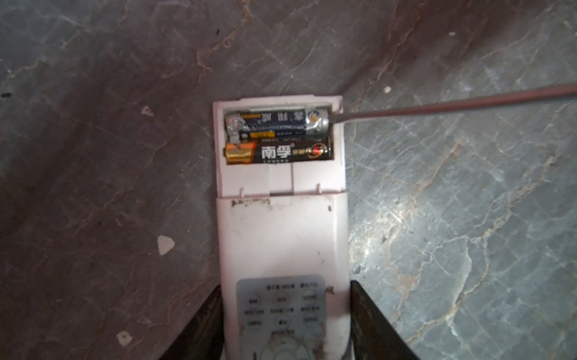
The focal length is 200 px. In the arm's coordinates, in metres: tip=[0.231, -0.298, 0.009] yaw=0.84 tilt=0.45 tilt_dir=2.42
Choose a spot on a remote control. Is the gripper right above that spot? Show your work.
Remote control: at (281, 237)
Going straight down, the gripper lands at: (284, 295)
Error right in the picture: about -0.001 m
Error up in the picture: about 0.030 m
Picture right, in the arm's axes = (cos(yaw), sin(yaw)) = (cos(0.84), sin(0.84)) = (0.667, 0.745)
Picture up, in the arm's axes = (-sin(yaw), cos(yaw)) = (-0.745, 0.667)
Move = error right * picture right + error up * picture up = -0.001 * (0.667, 0.745) + 0.030 * (-0.745, 0.667) = (-0.023, 0.019) m
Goal = tip + move = (0.231, -0.298) + (-0.023, 0.019) = (0.208, -0.279) m
Distance to move = sqrt((-0.023)^2 + 0.019^2) = 0.030 m
Lined up (within 0.02 m)? 0.030 >= 0.02, so no
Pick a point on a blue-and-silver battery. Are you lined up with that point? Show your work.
Blue-and-silver battery: at (274, 123)
Going straight down, the gripper lands at: (284, 295)
Error right in the picture: about -0.003 m
Error up in the picture: about 0.072 m
Picture right, in the arm's axes = (cos(yaw), sin(yaw)) = (cos(0.84), sin(0.84)) = (0.667, 0.745)
Picture up, in the arm's axes = (-sin(yaw), cos(yaw)) = (-0.745, 0.667)
Move = error right * picture right + error up * picture up = -0.003 * (0.667, 0.745) + 0.072 * (-0.745, 0.667) = (-0.056, 0.046) m
Goal = tip + move = (0.231, -0.298) + (-0.056, 0.046) = (0.175, -0.252) m
Distance to move = sqrt((-0.056)^2 + 0.046^2) = 0.072 m
Lined up (within 0.02 m)? 0.072 >= 0.02, so no
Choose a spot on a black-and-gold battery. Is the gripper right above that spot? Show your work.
Black-and-gold battery: at (281, 152)
Going straight down, the gripper lands at: (284, 295)
Error right in the picture: about -0.001 m
Error up in the picture: about 0.061 m
Picture right, in the arm's axes = (cos(yaw), sin(yaw)) = (cos(0.84), sin(0.84)) = (0.667, 0.745)
Picture up, in the arm's axes = (-sin(yaw), cos(yaw)) = (-0.745, 0.667)
Move = error right * picture right + error up * picture up = -0.001 * (0.667, 0.745) + 0.061 * (-0.745, 0.667) = (-0.046, 0.040) m
Goal = tip + move = (0.231, -0.298) + (-0.046, 0.040) = (0.185, -0.258) m
Distance to move = sqrt((-0.046)^2 + 0.040^2) = 0.061 m
Lined up (within 0.02 m)? 0.061 >= 0.02, so no
